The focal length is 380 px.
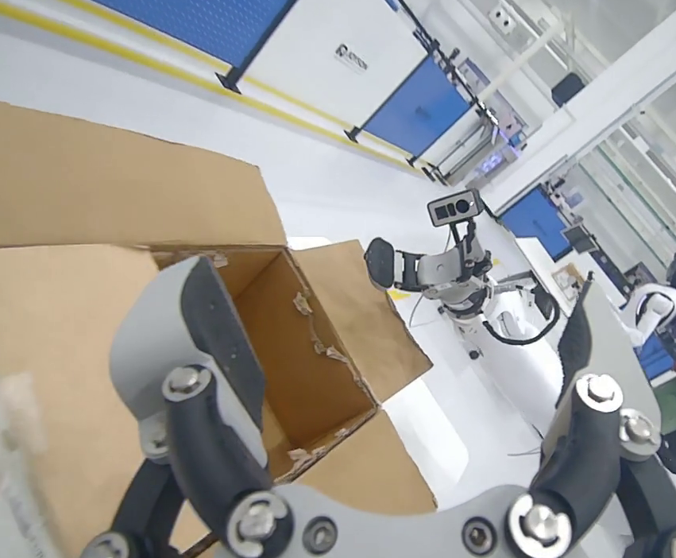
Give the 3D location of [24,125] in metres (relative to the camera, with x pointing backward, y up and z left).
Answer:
(-0.314, 0.118, 0.242)

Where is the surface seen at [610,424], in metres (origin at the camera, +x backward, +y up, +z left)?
(-0.069, -0.030, -0.055)

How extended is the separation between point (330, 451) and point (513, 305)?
0.31m

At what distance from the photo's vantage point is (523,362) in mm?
458

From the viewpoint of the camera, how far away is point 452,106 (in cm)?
390.5

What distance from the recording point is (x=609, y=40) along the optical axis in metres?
4.82

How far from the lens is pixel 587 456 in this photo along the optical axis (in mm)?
65

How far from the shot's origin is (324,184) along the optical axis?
2739 mm

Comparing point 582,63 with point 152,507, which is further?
point 582,63

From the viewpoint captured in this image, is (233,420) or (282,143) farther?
(282,143)

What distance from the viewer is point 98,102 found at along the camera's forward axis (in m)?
1.62

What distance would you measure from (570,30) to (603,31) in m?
0.47

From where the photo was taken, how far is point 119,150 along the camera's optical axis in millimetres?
373

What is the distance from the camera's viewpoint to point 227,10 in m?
2.10

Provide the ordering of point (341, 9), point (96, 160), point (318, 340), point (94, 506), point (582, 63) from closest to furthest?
point (94, 506)
point (96, 160)
point (318, 340)
point (341, 9)
point (582, 63)

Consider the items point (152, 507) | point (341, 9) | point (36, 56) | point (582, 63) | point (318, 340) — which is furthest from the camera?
point (582, 63)

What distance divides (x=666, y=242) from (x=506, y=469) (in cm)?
590.9

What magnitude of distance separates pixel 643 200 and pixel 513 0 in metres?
3.88

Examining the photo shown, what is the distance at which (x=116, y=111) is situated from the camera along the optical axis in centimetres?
166.3

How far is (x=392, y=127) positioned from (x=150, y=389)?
4127 millimetres

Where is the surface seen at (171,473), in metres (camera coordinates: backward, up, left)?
(-0.087, -0.042, 0.036)

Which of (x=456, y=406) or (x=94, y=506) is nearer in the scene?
(x=94, y=506)

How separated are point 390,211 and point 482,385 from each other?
168.4 centimetres
